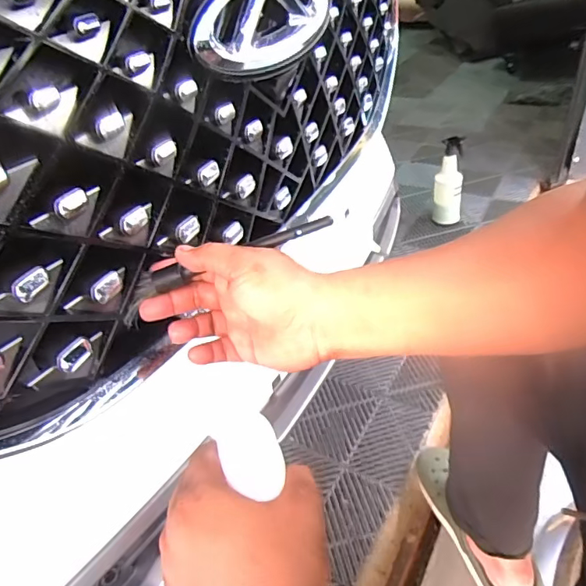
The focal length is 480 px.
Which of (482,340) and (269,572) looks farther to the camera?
(482,340)

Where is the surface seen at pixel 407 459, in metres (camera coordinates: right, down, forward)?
(0.240, 0.347, 1.010)

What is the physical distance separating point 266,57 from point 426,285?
28.9 cm

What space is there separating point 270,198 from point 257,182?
0.046 meters

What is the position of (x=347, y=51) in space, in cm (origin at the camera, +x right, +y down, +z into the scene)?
(6.8, -30.4, 61.1)

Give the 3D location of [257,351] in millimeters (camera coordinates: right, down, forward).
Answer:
(-30, 48, 404)

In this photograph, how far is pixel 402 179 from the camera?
200.2 cm

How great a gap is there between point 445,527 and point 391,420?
0.247 m

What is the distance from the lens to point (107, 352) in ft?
1.390

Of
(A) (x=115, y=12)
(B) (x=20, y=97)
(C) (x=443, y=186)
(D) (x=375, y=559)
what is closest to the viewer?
(B) (x=20, y=97)

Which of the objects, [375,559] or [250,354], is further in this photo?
[375,559]

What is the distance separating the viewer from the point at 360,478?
0.984 metres

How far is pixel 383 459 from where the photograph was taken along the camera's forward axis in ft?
3.322

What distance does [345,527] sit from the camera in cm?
90.4

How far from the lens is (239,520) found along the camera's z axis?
10.15 inches

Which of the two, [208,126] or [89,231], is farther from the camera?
[208,126]

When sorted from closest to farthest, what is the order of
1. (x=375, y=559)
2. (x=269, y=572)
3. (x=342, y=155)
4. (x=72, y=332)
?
(x=269, y=572)
(x=72, y=332)
(x=342, y=155)
(x=375, y=559)

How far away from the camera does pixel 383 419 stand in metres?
1.070

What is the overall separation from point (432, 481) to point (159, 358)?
66.8 centimetres

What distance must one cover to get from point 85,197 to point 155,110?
3.28 inches

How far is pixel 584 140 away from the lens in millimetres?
1817

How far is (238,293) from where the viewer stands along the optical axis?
1.185 feet

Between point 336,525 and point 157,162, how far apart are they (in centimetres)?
77.7
